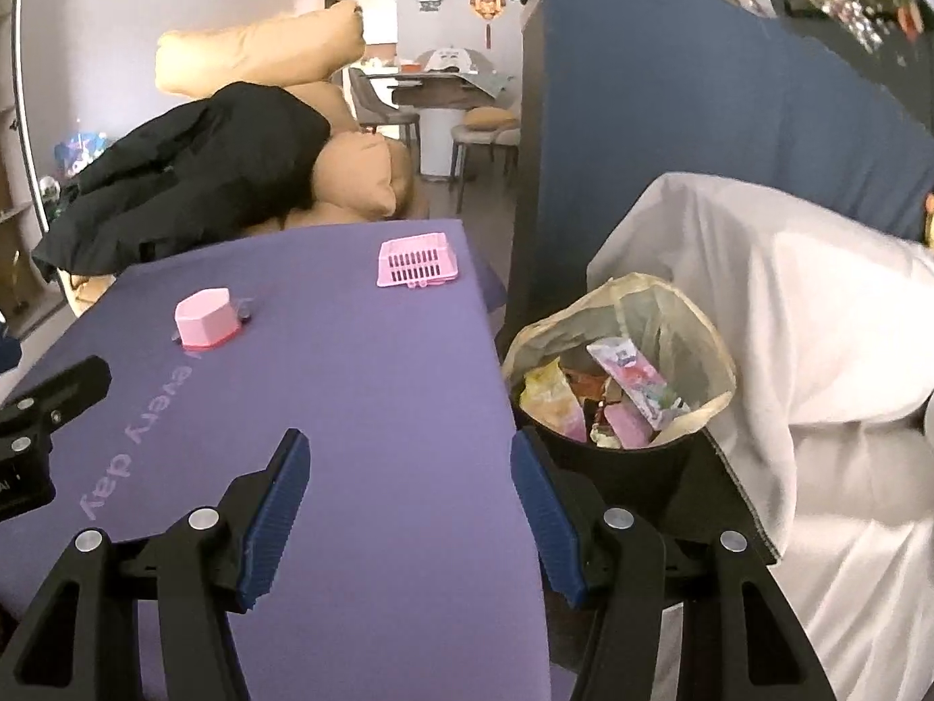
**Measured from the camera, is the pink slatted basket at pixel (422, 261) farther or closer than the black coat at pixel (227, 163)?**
Closer.

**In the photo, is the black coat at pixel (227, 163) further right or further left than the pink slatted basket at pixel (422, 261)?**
Left.

